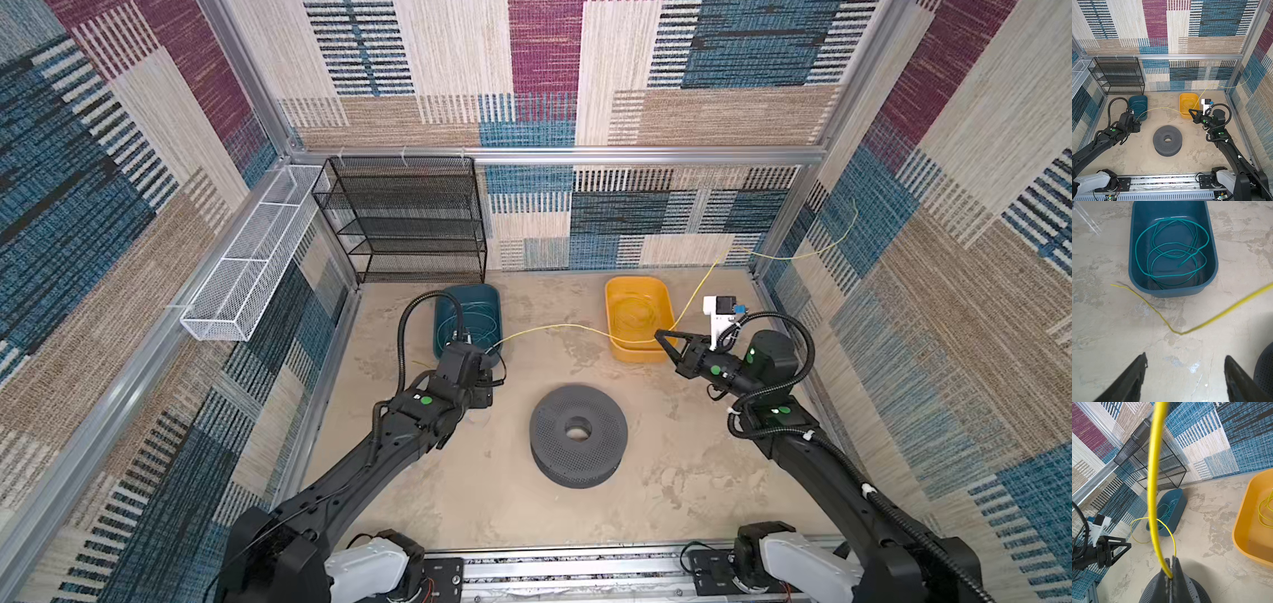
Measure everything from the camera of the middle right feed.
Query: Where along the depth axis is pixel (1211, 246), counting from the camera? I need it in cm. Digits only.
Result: 21.0
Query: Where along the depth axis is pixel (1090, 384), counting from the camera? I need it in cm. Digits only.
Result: 23.2
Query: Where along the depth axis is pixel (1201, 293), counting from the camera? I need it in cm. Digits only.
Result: 25.1
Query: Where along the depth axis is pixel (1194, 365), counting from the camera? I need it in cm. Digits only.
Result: 21.5
